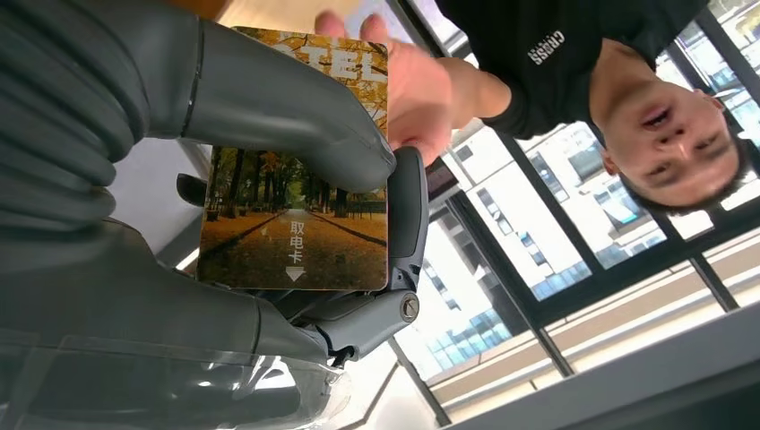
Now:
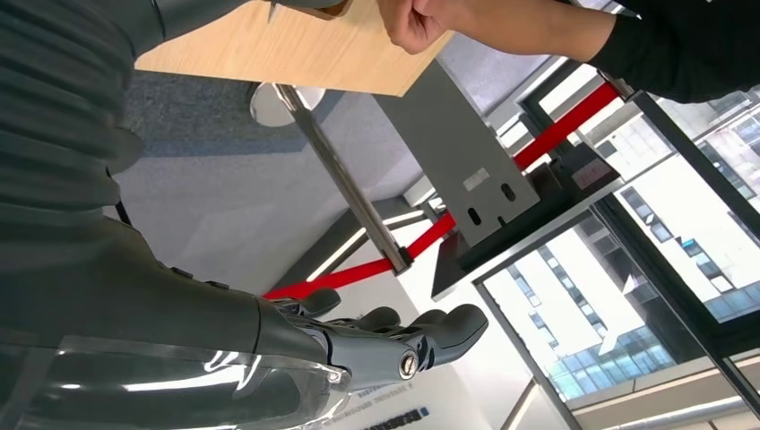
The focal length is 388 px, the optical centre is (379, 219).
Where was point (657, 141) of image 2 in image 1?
[501, 150]
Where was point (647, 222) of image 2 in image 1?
[495, 218]
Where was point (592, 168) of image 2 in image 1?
[441, 174]
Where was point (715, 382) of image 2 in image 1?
[535, 349]
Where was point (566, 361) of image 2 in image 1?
[429, 343]
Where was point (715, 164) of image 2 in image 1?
[542, 172]
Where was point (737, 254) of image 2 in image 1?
[553, 246]
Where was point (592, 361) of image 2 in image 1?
[450, 341]
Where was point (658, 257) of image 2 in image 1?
[498, 249]
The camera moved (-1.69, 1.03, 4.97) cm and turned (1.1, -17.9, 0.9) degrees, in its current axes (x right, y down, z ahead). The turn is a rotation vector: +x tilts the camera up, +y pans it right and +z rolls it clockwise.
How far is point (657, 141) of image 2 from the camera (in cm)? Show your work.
In image 1: (501, 150)
Lens distortion: small
Without the rotation = (501, 150) rotated by (-1.1, 17.9, -0.9) degrees = (652, 143)
Parallax in x = 652 - 657 = -5 px, too small to triangulate
Depth: about 293.2 cm
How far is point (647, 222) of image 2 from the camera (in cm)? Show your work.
In image 1: (495, 218)
Lens distortion: small
Without the rotation = (495, 218) rotated by (-1.1, 17.9, -0.9) degrees = (646, 223)
Parallax in x = 646 - 647 = -1 px, too small to triangulate
Depth: about 294.4 cm
